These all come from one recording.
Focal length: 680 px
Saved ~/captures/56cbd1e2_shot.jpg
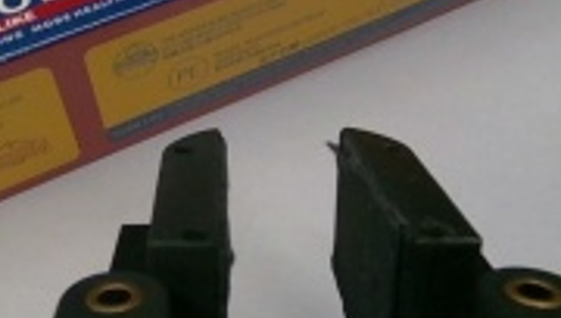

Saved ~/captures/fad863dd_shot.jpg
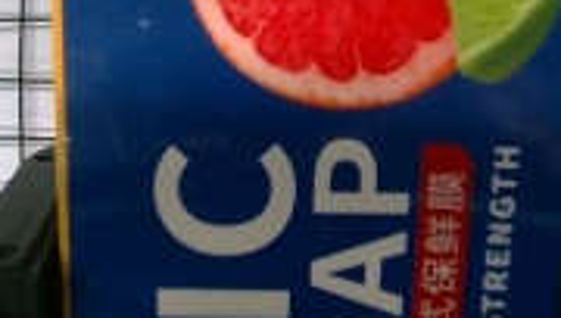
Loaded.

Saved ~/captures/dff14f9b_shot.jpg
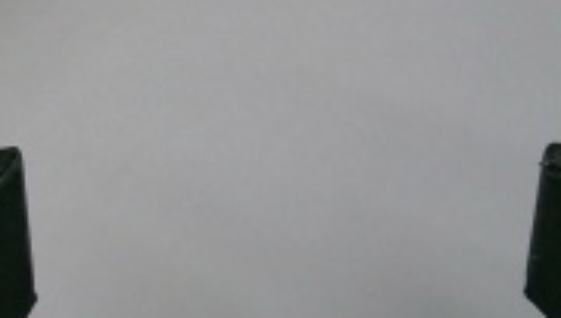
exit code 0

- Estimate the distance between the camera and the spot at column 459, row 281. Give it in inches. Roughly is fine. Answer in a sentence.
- It's about 8 inches away.
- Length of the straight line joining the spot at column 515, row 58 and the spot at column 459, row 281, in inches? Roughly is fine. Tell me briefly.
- Just about 4 inches.
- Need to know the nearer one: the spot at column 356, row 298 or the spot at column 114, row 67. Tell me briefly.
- The spot at column 356, row 298, it seems.
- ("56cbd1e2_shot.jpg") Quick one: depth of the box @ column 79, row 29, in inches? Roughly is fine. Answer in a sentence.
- The box @ column 79, row 29 sits about 7 inches away.
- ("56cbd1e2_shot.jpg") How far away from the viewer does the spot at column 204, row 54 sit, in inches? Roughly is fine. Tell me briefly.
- Estimated at 8 inches.
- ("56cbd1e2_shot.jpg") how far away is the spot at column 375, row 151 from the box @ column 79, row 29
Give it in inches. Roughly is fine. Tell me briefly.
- Just about 4 inches.
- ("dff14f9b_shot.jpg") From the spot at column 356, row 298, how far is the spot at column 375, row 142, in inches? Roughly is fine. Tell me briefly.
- About 2 inches, straight-line.
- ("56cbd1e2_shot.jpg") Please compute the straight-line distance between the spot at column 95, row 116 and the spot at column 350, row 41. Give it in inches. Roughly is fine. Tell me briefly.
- 4 inches or so.
